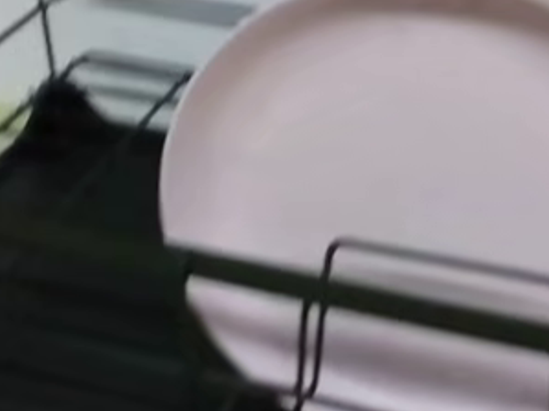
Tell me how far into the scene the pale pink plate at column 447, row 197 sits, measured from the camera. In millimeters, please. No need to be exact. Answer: 372 mm.
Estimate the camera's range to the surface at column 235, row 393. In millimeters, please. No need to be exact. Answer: 434 mm.
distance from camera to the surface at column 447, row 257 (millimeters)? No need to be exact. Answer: 376 mm.
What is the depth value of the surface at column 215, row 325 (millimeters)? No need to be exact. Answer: 421 mm.
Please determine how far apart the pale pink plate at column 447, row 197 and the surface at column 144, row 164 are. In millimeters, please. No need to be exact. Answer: 244 mm.
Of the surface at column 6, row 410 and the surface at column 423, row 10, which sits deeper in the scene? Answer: The surface at column 6, row 410.
